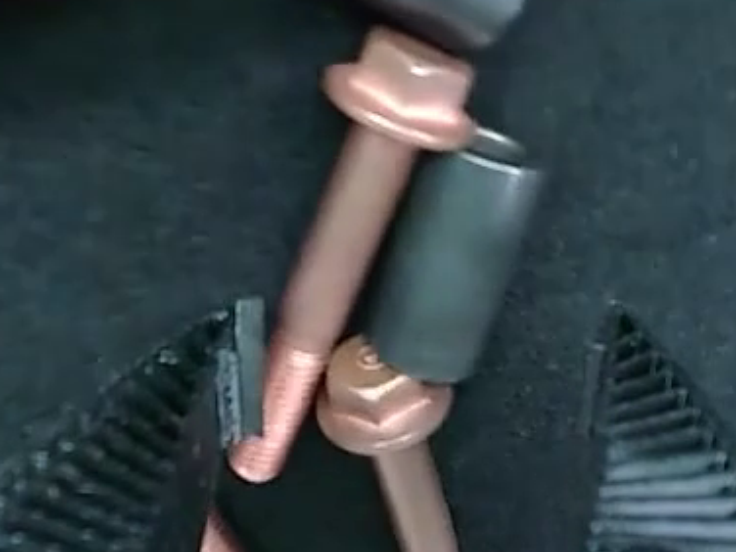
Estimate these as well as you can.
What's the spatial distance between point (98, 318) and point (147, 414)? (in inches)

About 2.0 in, straight-line.

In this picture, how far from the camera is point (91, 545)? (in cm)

I'd estimate 8.8 cm.

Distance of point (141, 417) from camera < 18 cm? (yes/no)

Yes

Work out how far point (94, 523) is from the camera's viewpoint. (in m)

The depth is 0.090 m.

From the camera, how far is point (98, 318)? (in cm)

Somewhere near 14.7 cm.

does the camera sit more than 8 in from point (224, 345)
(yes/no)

No

